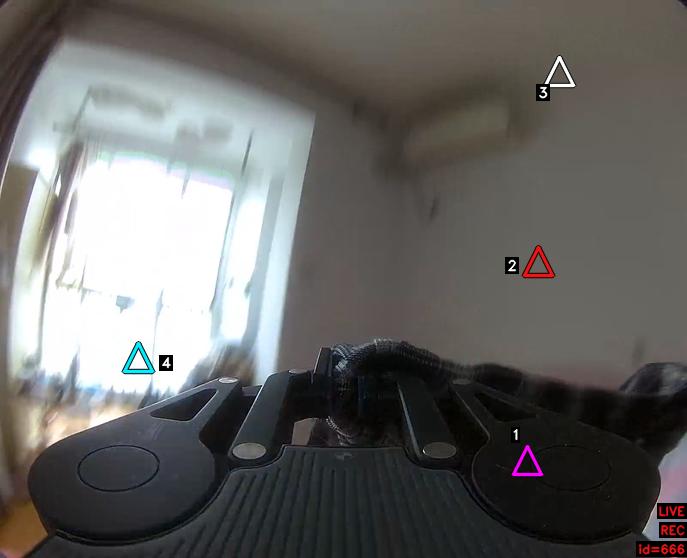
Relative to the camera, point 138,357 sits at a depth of 2.04 m.
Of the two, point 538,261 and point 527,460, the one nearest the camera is point 527,460.
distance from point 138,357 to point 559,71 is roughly 3.45 m
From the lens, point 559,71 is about 1.31 m away.
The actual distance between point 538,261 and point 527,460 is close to 1.68 m.
